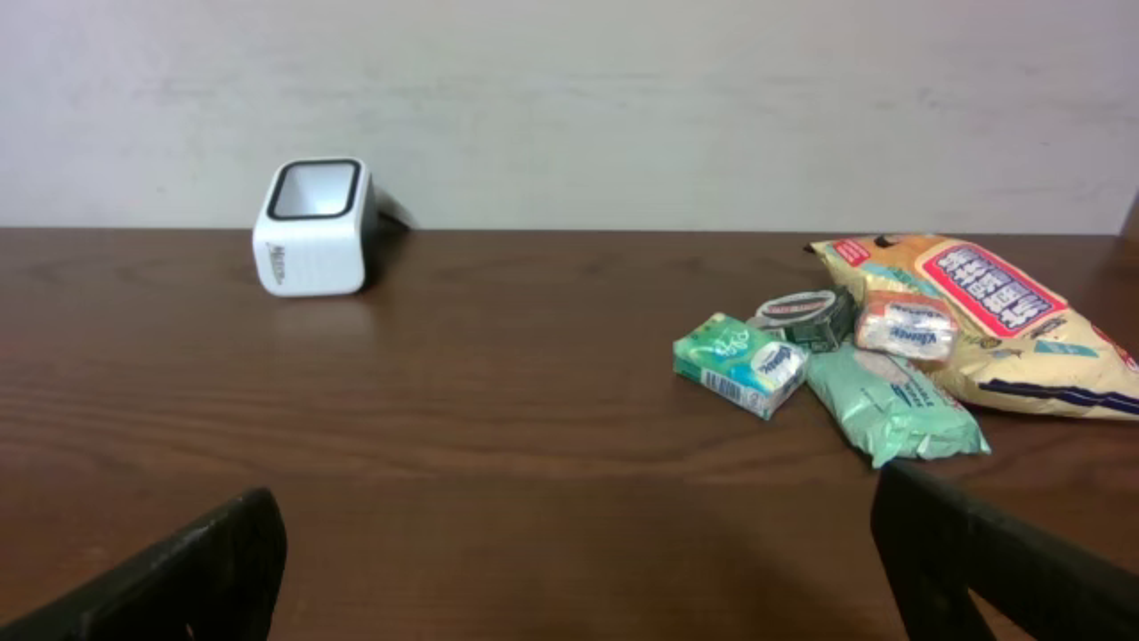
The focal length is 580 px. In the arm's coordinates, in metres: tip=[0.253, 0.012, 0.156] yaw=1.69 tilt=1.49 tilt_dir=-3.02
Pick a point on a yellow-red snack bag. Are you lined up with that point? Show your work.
Yellow-red snack bag: pixel (1038, 364)
Spot straight below the gripper: below the image
Offset right in the image ≈ 0.270 m
Offset up in the image ≈ 0.209 m
Image right, in the arm's axes = (cos(yaw), sin(yaw)) = (cos(1.69), sin(1.69)) = (-0.119, 0.993)
Image up, in the arm's axes = (-sin(yaw), cos(yaw)) = (-0.993, -0.119)
Move = offset right · image right + offset up · image up = 0.270 · (-0.119, 0.993) + 0.209 · (-0.993, -0.119) = (-0.240, 0.243) m
New position = tip + move = (0.253, 0.012) + (-0.240, 0.243) = (0.013, 0.255) m
Distance to move = √((-0.240)² + 0.243²) = 0.342 m
Lined up (within 0.02 m)? 0.342 ≥ 0.02, so no
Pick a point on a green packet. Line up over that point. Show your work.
Green packet: pixel (730, 355)
Spot straight below the gripper: below the image
Offset right in the image ≈ 0.106 m
Offset up in the image ≈ 0.250 m
Image right, in the arm's axes = (cos(yaw), sin(yaw)) = (cos(1.69), sin(1.69)) = (-0.119, 0.993)
Image up, in the arm's axes = (-sin(yaw), cos(yaw)) = (-0.993, -0.119)
Move = offset right · image right + offset up · image up = 0.106 · (-0.119, 0.993) + 0.250 · (-0.993, -0.119) = (-0.261, 0.076) m
New position = tip + move = (0.253, 0.012) + (-0.261, 0.076) = (-0.008, 0.088) m
Distance to move = √((-0.261)² + 0.076²) = 0.272 m
Lined up to begin with (within 0.02 m)? 0.272 ≥ 0.02, so no
